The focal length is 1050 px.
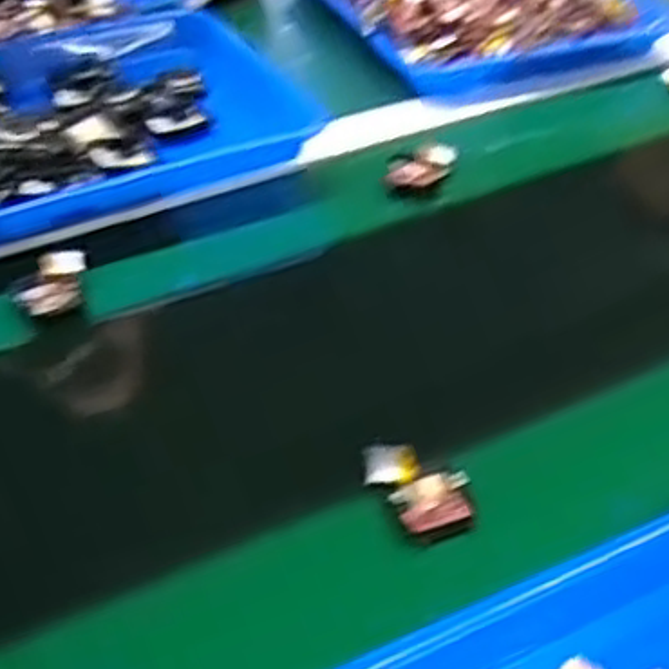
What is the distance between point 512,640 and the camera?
42.3cm

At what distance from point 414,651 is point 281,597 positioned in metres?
0.122

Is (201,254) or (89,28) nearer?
(201,254)

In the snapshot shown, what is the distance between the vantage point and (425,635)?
427mm

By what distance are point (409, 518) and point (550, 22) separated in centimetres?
47.6

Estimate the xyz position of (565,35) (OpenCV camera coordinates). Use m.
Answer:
(0.175, -0.223, 0.823)

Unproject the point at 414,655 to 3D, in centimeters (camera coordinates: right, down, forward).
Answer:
(3.3, 13.1, 41.9)

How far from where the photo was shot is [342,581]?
0.531 meters

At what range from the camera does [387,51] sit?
32.52 inches

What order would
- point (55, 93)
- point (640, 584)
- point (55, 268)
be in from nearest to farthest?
point (640, 584), point (55, 268), point (55, 93)

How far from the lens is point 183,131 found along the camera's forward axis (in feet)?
2.440

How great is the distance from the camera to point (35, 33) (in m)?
0.865

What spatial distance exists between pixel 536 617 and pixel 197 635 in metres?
0.168

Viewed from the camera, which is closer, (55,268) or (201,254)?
(55,268)

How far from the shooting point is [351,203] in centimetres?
72.9

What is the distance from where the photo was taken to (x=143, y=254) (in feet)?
2.303

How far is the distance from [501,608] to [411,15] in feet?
1.769

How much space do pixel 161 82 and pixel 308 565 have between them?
0.399 metres

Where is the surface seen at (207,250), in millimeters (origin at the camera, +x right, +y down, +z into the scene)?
(-84, -54, 715)

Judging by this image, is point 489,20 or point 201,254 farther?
point 489,20

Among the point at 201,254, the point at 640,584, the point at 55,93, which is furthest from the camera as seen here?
the point at 55,93

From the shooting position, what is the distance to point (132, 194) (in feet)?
2.271
